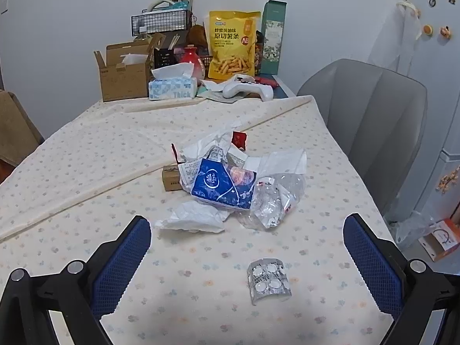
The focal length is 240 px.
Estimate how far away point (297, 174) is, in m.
0.331
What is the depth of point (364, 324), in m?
0.171
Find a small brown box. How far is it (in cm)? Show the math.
Position in the image: (170, 177)
Endpoints: (168, 166), (173, 191)
Span in pixels = √((173 − 168)² + (191 − 166)²) = 25 px
Actual span ≈ 3.7 cm
Distance = focal length × actual span ÷ span in pixels = 240 × 3.7 ÷ 25 = 35.5 cm
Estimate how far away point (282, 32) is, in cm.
100.4
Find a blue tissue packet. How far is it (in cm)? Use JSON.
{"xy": [224, 184], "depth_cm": 29.3}
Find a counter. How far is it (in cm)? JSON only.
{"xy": [51, 181], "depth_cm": 32.5}
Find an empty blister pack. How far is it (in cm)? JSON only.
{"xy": [270, 280], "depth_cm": 20.0}
